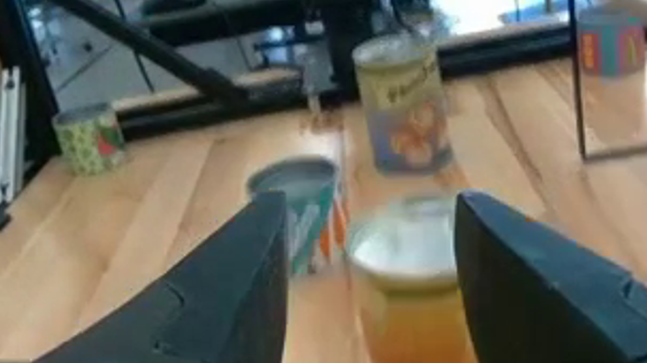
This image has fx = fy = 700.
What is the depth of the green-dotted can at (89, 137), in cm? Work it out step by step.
True span ≈ 6.7 cm
Edges: (82, 107), (98, 171)
Span in pixels = sqrt((98 - 82)^2 + (171 - 107)^2) = 66 px
Distance = focal length * true span / span in pixels = 700 * 6.7 / 66 = 71.1 cm
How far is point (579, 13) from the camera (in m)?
0.694
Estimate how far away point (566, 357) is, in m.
0.069
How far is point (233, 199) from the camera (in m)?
0.579
